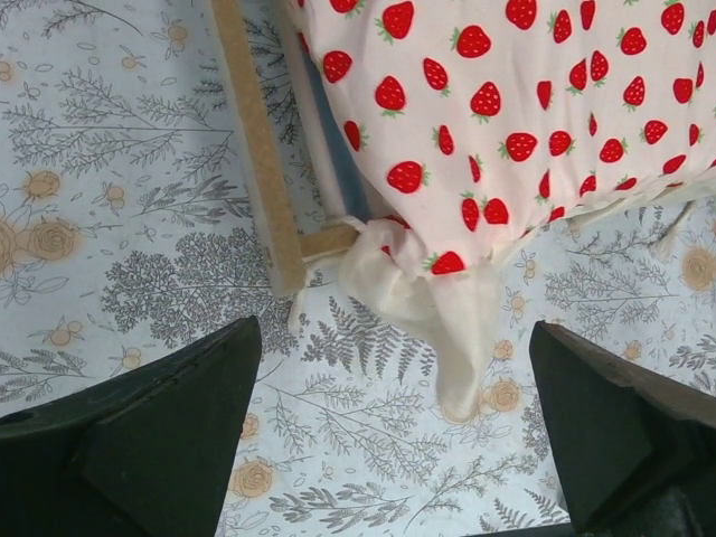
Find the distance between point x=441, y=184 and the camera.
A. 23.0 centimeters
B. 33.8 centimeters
A
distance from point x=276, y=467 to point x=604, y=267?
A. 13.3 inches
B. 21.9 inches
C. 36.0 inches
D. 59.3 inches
A
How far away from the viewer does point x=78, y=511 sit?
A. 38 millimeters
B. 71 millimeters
B
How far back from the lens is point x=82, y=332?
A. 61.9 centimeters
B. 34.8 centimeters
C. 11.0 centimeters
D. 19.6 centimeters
B
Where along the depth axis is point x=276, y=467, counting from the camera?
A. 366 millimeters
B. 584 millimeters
A
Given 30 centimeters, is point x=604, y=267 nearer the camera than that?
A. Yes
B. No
B
